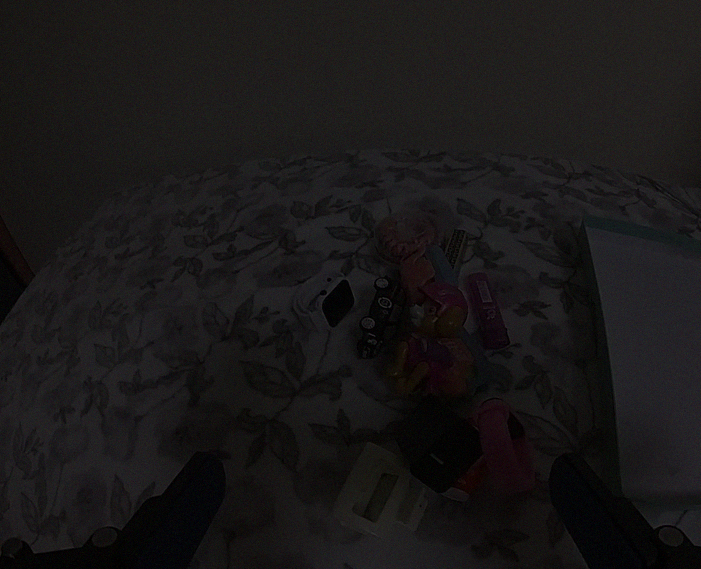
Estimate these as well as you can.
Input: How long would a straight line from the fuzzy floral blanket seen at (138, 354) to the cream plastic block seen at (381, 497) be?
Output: 29.0 centimetres
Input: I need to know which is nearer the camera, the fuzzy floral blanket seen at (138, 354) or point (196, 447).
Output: point (196, 447)
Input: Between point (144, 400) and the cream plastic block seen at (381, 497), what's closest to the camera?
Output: the cream plastic block seen at (381, 497)
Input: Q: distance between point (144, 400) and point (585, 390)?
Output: 37.7 centimetres
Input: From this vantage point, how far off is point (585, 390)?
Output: 24.1 centimetres
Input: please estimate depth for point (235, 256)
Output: 43.9 centimetres
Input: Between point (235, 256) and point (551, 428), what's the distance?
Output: 37.3 centimetres
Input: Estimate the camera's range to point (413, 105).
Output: 53.9 centimetres
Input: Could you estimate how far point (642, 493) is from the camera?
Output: 17.1 centimetres
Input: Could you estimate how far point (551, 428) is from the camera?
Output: 22.7 centimetres
